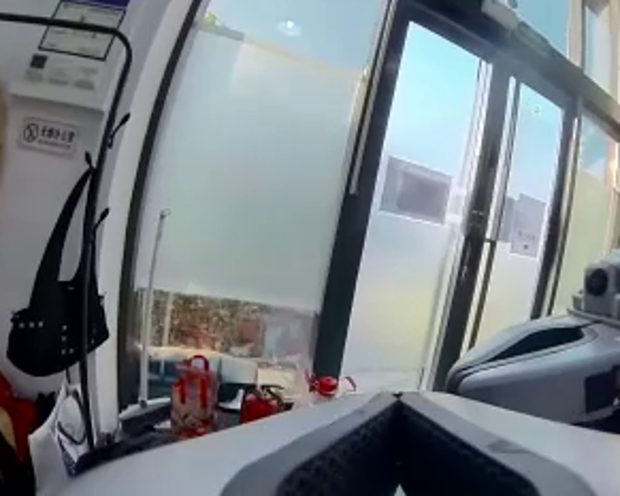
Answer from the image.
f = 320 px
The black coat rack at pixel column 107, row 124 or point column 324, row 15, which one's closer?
The black coat rack at pixel column 107, row 124
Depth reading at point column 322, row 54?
About 1.57 meters
